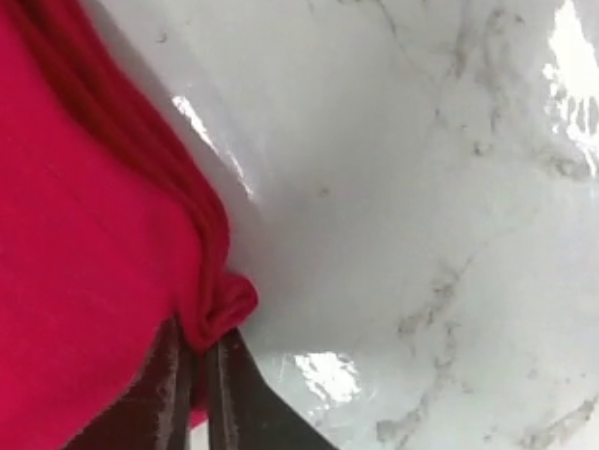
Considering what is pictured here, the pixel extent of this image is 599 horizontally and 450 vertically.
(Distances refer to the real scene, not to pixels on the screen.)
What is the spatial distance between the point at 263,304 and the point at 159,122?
0.040 metres

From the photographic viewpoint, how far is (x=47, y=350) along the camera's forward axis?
15.4 cm

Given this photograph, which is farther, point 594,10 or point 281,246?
point 281,246

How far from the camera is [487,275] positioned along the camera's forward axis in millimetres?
136

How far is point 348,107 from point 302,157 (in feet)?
0.040

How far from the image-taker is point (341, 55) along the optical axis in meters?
0.126

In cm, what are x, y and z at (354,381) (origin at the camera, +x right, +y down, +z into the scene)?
(1.0, 3.1, 14.9)

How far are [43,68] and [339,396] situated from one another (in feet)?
0.276

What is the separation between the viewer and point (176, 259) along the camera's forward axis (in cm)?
13.9

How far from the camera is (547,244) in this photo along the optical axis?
0.132 meters

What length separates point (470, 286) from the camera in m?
0.137

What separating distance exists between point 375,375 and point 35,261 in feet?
0.232

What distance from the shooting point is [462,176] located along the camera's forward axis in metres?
0.130

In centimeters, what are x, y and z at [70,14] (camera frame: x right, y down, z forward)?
(-4.0, -3.6, 12.7)

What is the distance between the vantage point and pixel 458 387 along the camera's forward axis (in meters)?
0.146

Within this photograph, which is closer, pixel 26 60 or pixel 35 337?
pixel 26 60

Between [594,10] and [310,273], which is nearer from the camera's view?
[594,10]

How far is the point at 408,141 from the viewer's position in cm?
12.9

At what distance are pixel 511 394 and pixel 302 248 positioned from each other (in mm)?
47

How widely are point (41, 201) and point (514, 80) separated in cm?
8.7

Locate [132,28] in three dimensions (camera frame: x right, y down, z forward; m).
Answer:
(-0.029, -0.034, 0.130)
